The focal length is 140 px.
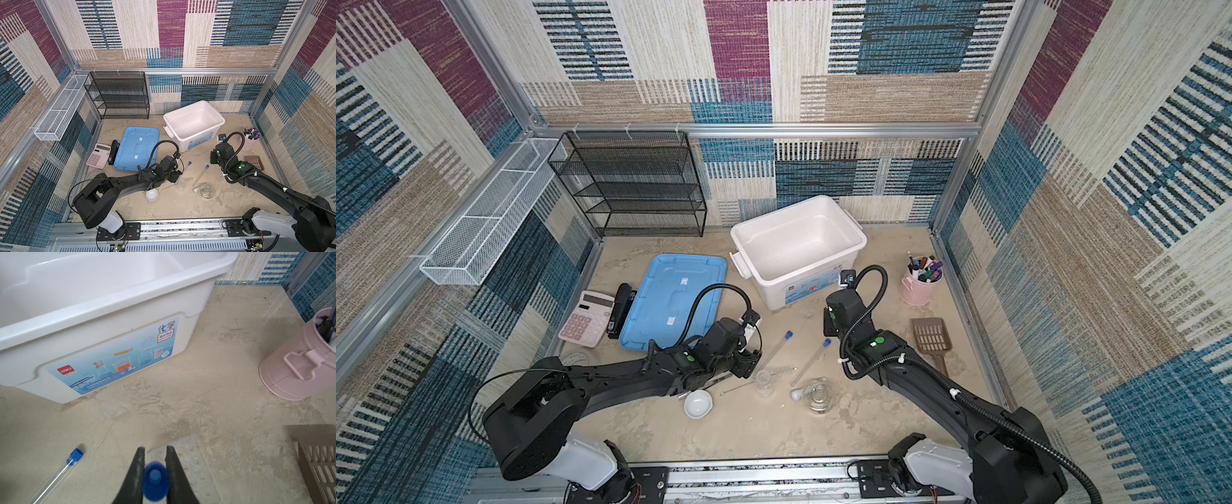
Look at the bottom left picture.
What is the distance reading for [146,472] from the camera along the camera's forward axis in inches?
3.04

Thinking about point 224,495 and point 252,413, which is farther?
point 252,413

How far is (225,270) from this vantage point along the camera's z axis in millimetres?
159

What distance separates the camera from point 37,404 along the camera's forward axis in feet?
0.800

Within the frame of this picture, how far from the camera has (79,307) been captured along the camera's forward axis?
0.113 m

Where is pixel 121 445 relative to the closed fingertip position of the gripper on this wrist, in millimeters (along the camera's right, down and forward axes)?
(-67, 54, 133)

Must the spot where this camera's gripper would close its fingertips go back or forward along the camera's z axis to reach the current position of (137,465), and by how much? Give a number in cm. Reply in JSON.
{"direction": "back", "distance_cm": 1.9}

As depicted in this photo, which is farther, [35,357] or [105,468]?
[105,468]

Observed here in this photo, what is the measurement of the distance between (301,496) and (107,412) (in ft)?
1.030

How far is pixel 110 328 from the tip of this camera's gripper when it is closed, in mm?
128

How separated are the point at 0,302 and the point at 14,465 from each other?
24.3 cm

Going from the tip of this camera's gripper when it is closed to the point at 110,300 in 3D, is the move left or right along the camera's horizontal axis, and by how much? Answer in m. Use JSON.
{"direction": "left", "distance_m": 0.041}

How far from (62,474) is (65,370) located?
0.506 ft

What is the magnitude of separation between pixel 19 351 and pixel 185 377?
0.243 meters

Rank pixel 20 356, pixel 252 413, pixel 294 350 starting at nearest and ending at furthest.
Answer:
pixel 20 356
pixel 294 350
pixel 252 413

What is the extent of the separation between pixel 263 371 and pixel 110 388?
300 mm

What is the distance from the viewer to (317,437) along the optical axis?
0.240 metres

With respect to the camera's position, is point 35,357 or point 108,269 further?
point 108,269

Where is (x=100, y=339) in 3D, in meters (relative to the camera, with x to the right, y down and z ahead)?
(-0.078, -0.042, 0.157)

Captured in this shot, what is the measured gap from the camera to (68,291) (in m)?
0.269

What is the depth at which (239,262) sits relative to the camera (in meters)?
0.416

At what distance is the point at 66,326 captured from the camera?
11.4 cm

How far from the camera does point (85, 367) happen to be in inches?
7.29

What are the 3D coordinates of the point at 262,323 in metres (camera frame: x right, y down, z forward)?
(0.228, -0.127, 0.369)

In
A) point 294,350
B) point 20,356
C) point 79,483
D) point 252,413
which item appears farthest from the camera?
point 252,413

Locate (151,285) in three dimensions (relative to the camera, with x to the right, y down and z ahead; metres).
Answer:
(-0.016, -0.082, 0.131)
